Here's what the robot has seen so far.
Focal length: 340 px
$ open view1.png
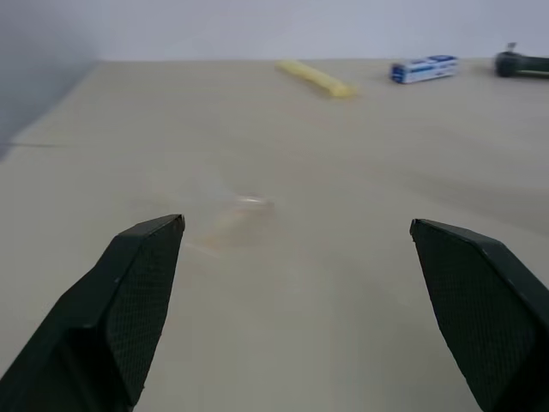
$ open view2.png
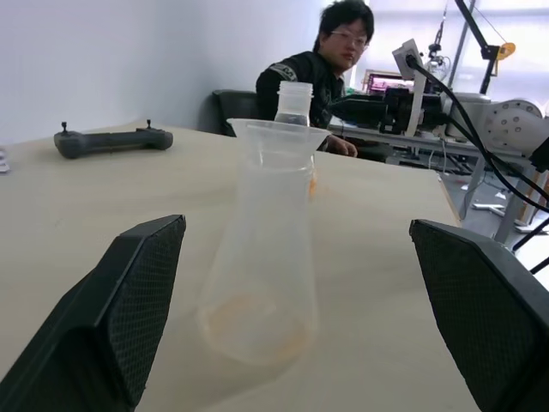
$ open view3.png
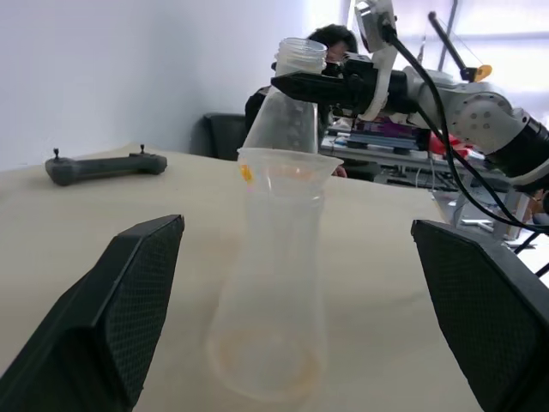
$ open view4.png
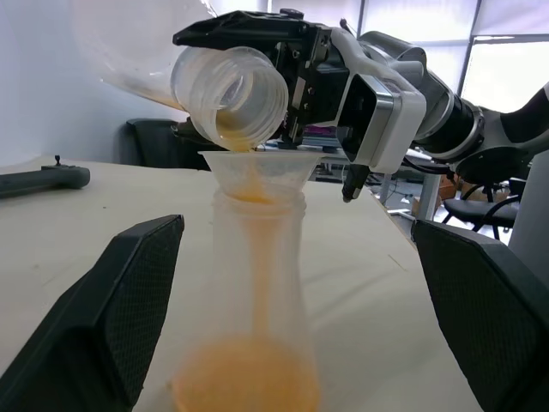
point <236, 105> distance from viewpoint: 15.7 centimeters.
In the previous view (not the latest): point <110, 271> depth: 6.4 centimeters.
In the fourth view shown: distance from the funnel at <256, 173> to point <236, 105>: 4.1 centimeters.
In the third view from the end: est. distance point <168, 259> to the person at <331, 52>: 111.0 centimeters.
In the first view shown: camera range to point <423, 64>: 61.8 centimeters.
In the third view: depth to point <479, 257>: 6.9 centimeters.
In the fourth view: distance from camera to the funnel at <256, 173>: 13.7 centimeters.
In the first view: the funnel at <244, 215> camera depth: 26.3 centimeters.
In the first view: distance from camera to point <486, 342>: 6.8 centimeters.
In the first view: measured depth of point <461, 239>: 7.6 centimeters.
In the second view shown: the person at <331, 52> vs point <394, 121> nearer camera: Point <394, 121>.
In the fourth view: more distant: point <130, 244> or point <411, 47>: Point <411, 47>.
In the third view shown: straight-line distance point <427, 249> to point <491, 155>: 31.5 centimeters.
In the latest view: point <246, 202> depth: 14.3 centimeters.
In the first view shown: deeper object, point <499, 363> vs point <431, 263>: Point <431, 263>.
